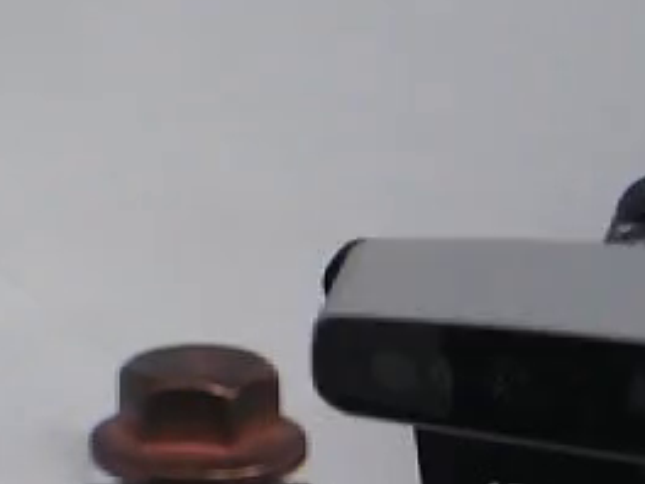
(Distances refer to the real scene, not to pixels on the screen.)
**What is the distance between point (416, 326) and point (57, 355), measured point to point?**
48.6 cm

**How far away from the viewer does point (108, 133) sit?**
63.8 cm

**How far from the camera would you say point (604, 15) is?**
59.2 cm

